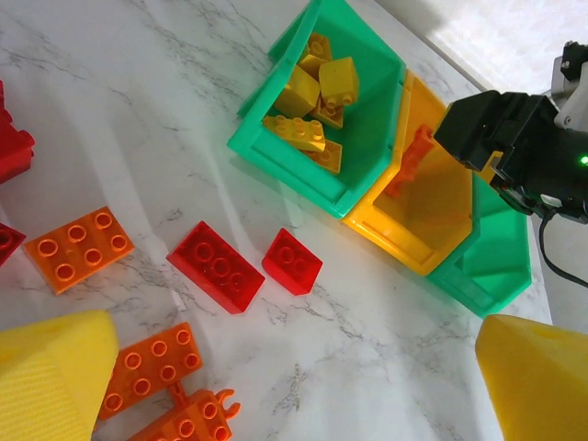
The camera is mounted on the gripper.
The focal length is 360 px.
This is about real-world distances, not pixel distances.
From pixel [463, 106] to pixel [515, 421] it is 10.8 in.
Pixel [50, 231] appears at a camera distance of 8.4 in.
Pixel [275, 154] is at a depth of 11.3 in.
The z-distance from the camera to pixel [551, 213] is 11.7 in.
Looking at pixel [463, 106] and pixel [226, 336], what sits nearer the lens is pixel [226, 336].
